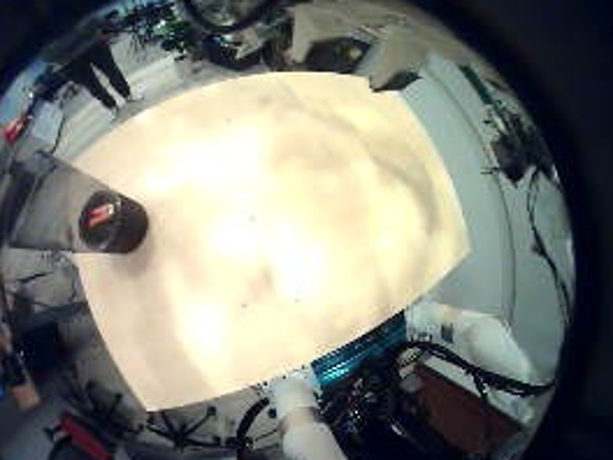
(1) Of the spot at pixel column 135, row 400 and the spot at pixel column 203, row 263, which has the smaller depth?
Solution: The spot at pixel column 203, row 263
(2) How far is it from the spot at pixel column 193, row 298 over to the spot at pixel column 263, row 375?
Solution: 22.6 cm
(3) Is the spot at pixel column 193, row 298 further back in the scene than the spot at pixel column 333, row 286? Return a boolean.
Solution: False
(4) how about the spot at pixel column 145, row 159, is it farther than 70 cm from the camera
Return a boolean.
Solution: False
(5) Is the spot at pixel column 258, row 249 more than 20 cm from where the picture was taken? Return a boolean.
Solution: True
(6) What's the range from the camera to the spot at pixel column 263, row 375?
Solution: 27.4 cm
